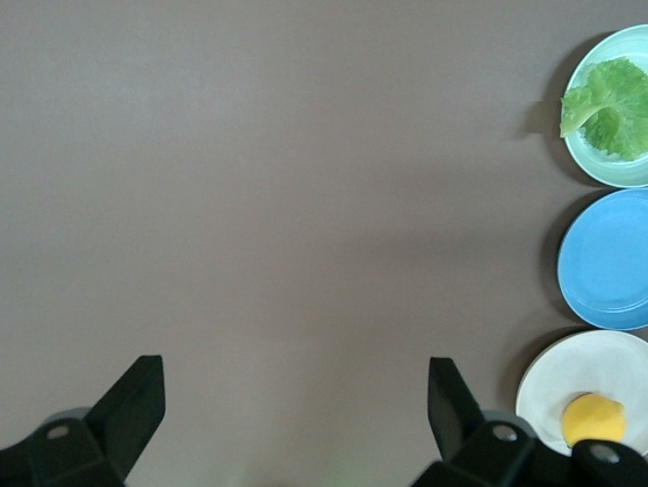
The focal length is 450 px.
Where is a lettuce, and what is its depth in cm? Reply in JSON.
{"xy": [621, 106], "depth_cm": 55.5}
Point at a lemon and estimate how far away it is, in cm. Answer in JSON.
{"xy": [594, 419], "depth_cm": 61.6}
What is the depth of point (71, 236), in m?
0.591
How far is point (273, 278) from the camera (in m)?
0.609
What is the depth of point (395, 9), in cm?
54.8
